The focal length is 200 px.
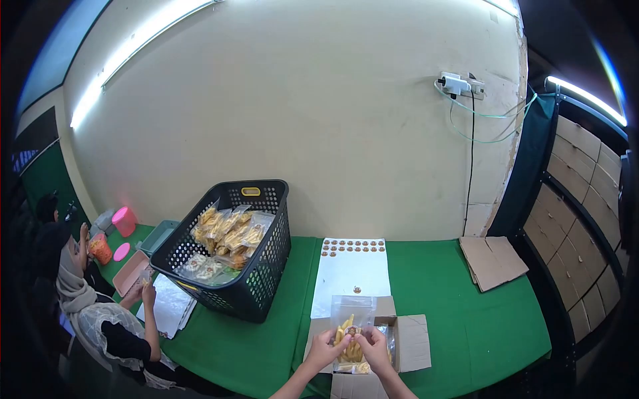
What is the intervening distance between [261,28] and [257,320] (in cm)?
116.6

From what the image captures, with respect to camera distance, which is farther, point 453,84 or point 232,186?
point 232,186

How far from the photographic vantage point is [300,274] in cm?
86.3

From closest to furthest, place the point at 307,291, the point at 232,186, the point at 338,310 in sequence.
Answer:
the point at 338,310 → the point at 307,291 → the point at 232,186

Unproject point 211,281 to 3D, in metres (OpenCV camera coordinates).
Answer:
(-0.403, 0.285, 0.616)

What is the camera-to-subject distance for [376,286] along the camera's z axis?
790 mm

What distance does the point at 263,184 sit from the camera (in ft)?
2.95

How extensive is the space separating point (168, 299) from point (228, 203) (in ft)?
2.00

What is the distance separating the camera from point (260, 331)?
24.85 inches

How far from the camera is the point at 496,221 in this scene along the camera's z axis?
0.85 meters

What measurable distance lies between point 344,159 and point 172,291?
42.19 inches

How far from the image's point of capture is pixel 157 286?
0.76 meters

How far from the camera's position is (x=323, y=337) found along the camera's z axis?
35.1 centimetres

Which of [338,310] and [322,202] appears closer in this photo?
[338,310]

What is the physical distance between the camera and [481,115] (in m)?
0.56

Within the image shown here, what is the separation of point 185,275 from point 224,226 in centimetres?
27.6

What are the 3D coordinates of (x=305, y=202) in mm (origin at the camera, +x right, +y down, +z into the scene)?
(-80, -1, 954)

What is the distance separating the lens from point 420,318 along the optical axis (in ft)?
1.78

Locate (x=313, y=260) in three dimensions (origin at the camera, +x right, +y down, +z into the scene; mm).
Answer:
(-47, 272, 940)

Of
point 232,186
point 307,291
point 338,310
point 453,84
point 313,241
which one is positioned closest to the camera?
point 338,310

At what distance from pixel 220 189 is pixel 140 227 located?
1161mm

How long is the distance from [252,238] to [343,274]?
42.0cm
